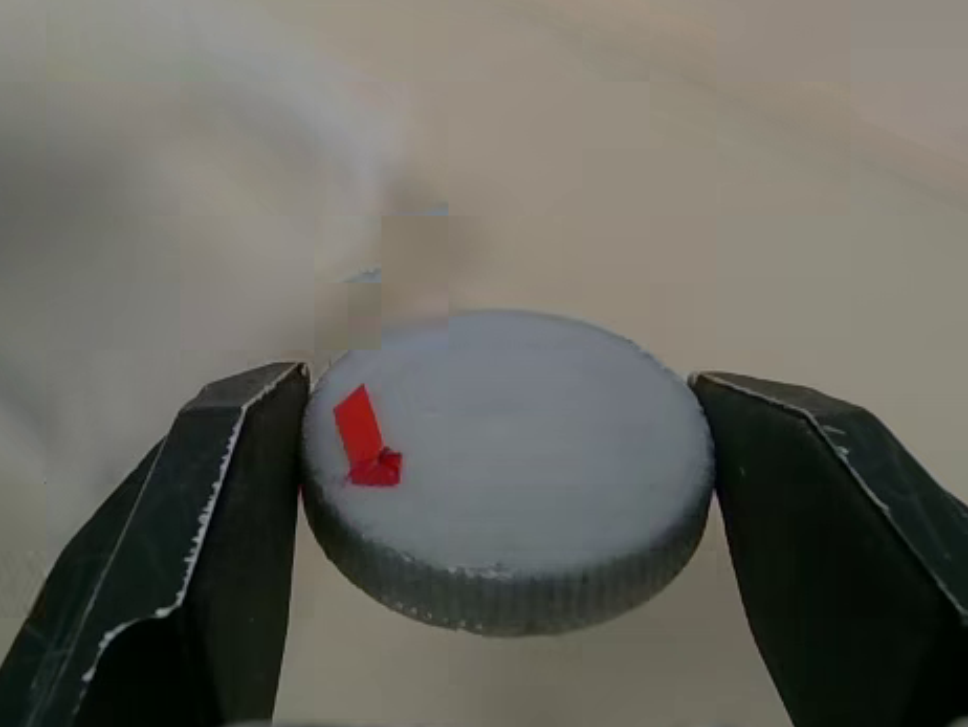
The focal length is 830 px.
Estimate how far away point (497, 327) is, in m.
0.104
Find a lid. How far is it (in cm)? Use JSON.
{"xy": [506, 461], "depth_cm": 8.5}
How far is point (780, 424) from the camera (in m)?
0.081
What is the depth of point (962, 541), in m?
0.062
